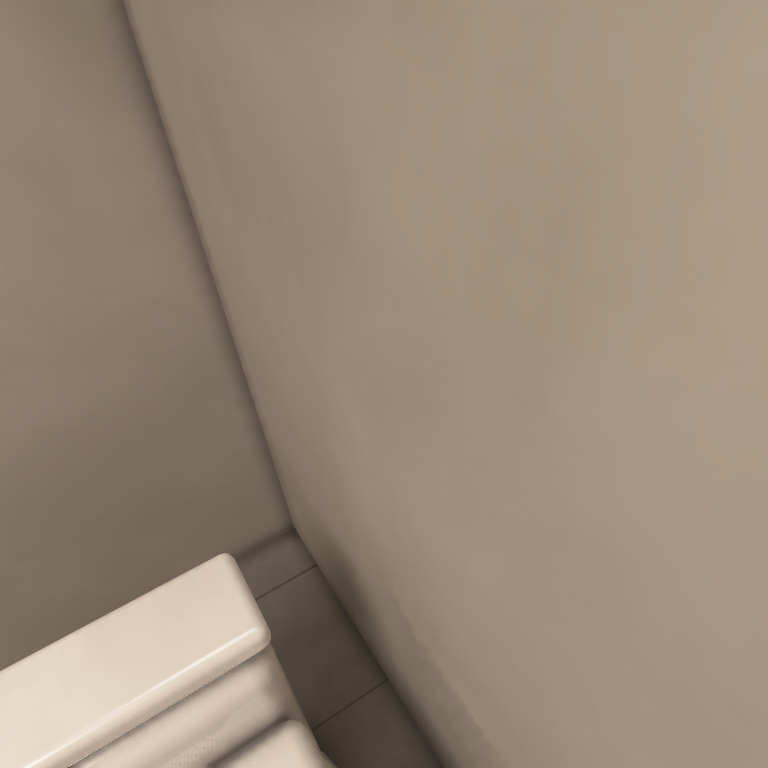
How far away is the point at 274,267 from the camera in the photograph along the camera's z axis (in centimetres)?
65.4

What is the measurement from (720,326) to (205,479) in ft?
3.731

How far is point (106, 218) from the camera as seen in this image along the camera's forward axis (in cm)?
87.0

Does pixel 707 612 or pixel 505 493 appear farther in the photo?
pixel 505 493

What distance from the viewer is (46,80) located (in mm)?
751

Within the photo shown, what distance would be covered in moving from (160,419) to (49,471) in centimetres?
19.4

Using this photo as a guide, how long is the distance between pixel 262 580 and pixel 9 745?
2.384 ft

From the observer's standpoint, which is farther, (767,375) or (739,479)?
(739,479)

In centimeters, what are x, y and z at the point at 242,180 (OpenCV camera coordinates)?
(-14.4, -20.7, 62.3)

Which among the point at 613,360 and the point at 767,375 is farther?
the point at 613,360

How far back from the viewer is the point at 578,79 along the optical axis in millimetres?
213

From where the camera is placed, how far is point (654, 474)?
0.264m

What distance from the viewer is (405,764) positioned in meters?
1.044

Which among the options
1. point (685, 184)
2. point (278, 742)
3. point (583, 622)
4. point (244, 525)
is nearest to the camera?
point (685, 184)

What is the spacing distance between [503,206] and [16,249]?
31.01 inches

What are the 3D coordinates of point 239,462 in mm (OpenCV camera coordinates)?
(-293, 159, 1244)

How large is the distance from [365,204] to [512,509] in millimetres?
221

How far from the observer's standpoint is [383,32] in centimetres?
30.3

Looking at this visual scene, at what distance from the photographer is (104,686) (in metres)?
0.667

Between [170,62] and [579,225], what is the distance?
609mm

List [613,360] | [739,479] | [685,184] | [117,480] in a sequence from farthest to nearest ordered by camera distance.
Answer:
[117,480] > [613,360] > [739,479] > [685,184]

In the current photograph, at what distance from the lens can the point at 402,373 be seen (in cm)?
46.6

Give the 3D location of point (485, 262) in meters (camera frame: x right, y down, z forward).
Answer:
(0.051, -0.061, 0.309)
